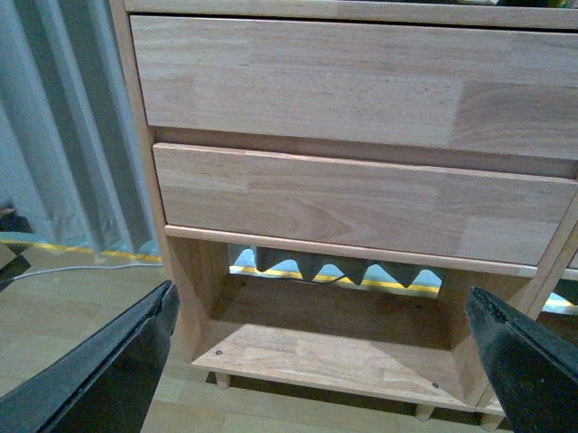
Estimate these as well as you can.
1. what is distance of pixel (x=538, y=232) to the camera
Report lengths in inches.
Estimated at 18 in.
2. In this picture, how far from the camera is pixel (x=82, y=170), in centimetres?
It's roughly 104 cm from the lens.
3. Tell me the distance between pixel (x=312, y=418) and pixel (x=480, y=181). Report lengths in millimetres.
That's roughly 591 mm.
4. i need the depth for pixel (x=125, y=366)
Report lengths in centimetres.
About 8 cm.
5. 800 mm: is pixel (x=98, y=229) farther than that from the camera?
yep
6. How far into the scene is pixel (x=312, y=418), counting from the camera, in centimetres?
Looks like 76 cm.
